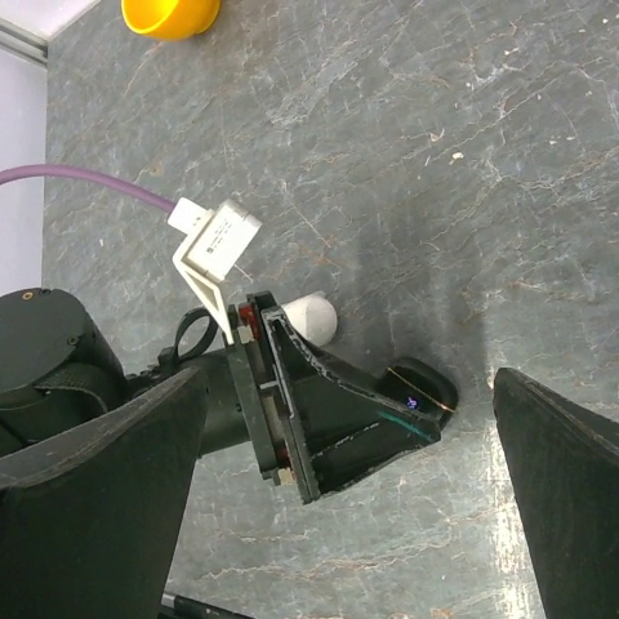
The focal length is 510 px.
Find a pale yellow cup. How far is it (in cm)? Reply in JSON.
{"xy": [170, 19], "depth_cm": 46.8}
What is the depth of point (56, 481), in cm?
7.5
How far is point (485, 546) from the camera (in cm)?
32.3
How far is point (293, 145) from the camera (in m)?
0.443
